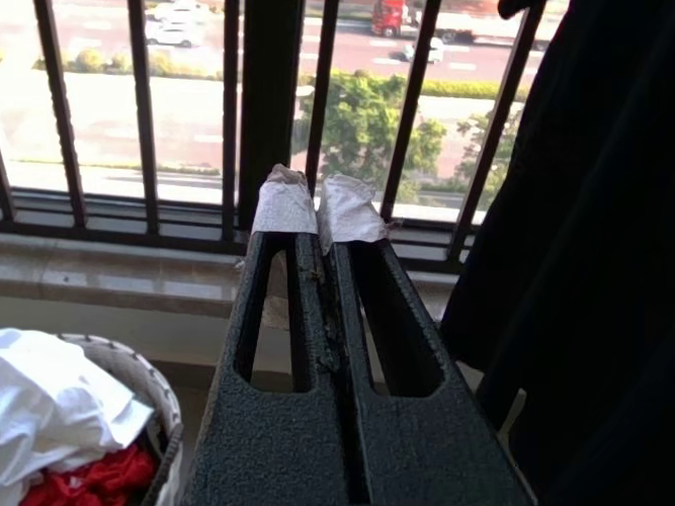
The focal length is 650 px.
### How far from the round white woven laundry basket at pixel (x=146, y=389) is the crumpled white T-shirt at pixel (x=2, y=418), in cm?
20.8 centimeters.

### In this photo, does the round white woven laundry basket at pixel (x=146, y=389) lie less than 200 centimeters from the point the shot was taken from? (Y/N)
Y.

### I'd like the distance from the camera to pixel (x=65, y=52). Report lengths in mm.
899 millimeters.

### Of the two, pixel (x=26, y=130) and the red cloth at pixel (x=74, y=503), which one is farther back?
Pixel (x=26, y=130).

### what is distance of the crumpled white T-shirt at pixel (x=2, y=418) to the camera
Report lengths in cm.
73.7 centimeters.

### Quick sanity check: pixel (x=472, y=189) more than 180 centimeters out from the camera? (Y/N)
N.

